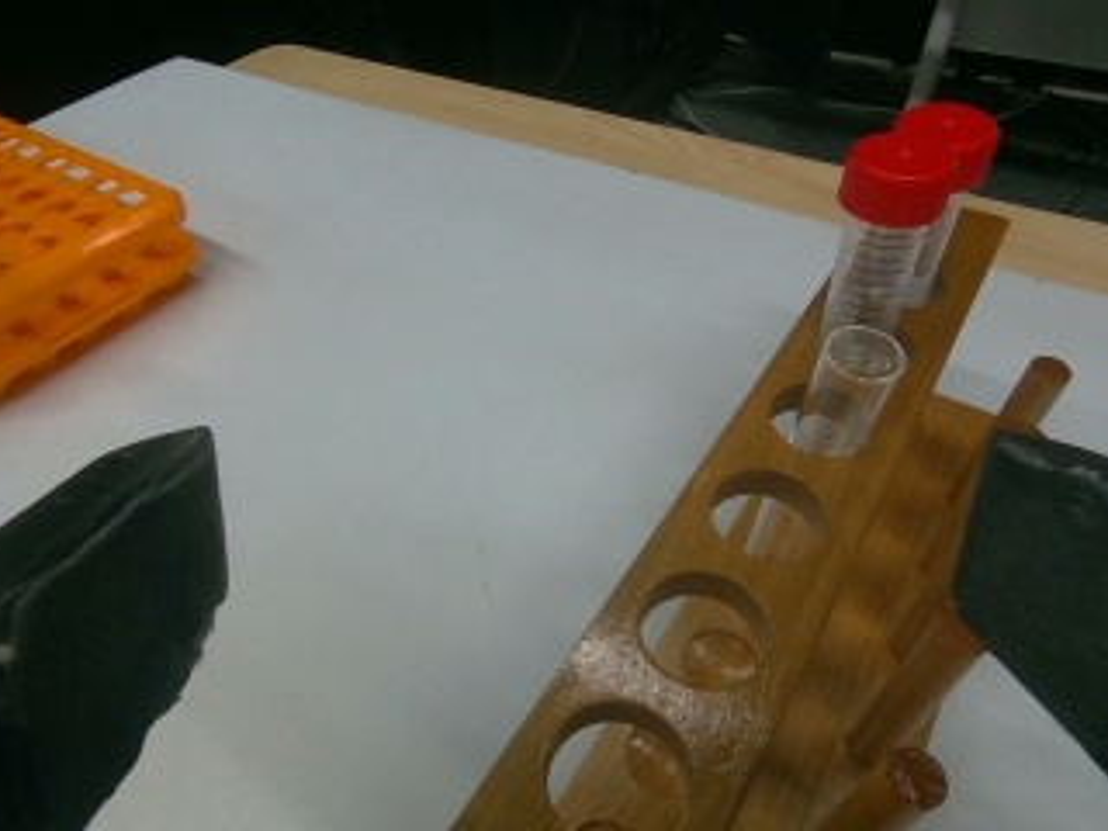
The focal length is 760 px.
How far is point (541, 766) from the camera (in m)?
0.12
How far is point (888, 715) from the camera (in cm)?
16.3
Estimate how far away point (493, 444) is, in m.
0.28
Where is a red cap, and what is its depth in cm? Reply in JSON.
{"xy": [898, 181], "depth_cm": 14.6}
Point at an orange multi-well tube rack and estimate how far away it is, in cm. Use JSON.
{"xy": [46, 233], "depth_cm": 31.9}
